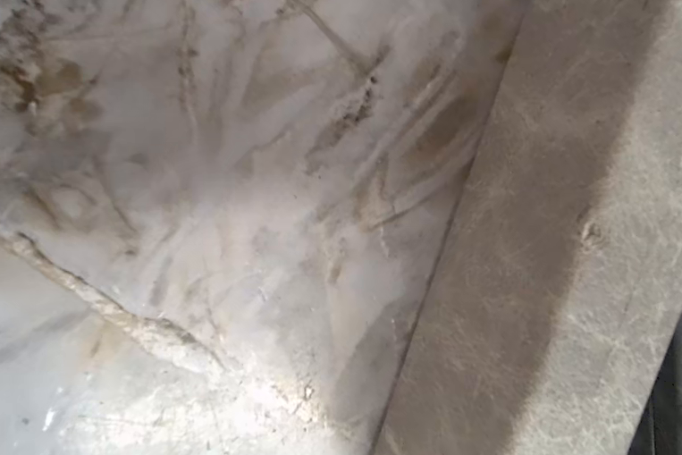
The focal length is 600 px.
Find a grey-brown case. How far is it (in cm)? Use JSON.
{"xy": [558, 281], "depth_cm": 13.5}
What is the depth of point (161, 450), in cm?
18.1
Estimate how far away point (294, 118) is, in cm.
17.3
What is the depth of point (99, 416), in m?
0.175
